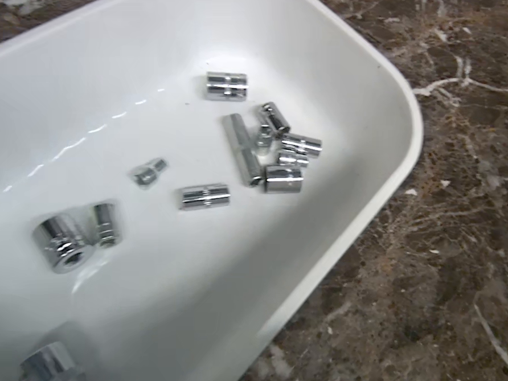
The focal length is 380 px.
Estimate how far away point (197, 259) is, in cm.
20.7
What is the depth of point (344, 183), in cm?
23.7
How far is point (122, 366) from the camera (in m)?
0.18
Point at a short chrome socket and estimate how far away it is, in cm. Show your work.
Location: (57, 234)
Endpoints: (45, 220), (78, 265)
Apparent span = √((78 - 45)² + (265 - 220)²) = 56 px
Actual span ≈ 2.6 cm
Depth = focal length × actual span / apparent span = 380 × 2.6 / 56 = 17.6 cm
